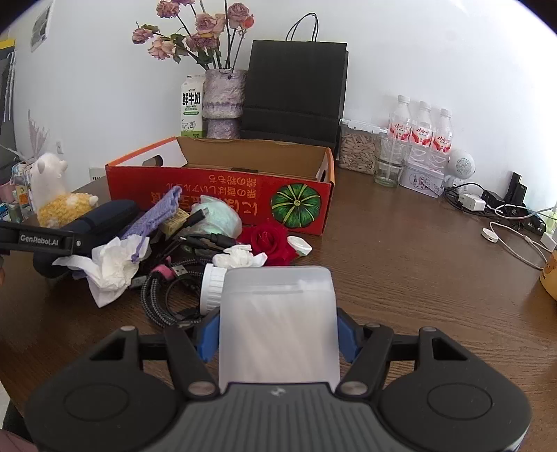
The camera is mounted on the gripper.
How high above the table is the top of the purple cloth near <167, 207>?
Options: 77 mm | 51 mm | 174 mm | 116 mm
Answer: 77 mm
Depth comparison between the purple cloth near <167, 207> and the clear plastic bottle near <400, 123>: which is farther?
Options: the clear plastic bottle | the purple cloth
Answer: the clear plastic bottle
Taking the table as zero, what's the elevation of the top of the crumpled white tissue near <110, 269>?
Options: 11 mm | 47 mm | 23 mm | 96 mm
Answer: 47 mm
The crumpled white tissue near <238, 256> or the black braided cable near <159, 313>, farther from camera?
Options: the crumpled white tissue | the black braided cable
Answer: the crumpled white tissue
